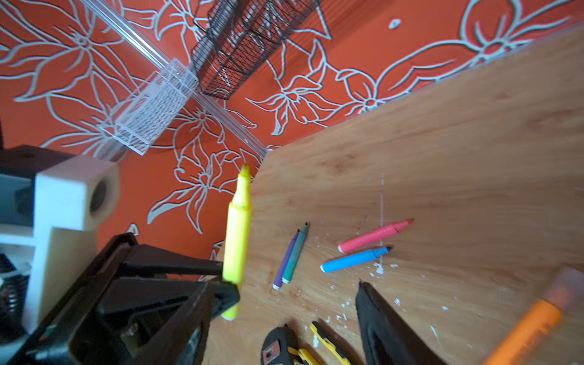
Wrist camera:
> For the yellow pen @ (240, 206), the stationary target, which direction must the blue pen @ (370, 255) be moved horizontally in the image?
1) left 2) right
1)
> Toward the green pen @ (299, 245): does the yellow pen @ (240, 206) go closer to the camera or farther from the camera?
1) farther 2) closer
1)
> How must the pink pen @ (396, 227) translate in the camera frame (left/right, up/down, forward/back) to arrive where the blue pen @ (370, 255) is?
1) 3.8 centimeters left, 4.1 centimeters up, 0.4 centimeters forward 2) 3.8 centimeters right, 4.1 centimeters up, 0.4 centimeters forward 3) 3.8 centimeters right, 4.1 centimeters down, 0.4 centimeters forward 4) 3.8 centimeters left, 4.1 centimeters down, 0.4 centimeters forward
4)
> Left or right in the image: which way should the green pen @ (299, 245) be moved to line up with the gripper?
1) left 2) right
1)
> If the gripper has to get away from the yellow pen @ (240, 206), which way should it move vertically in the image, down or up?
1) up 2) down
2)
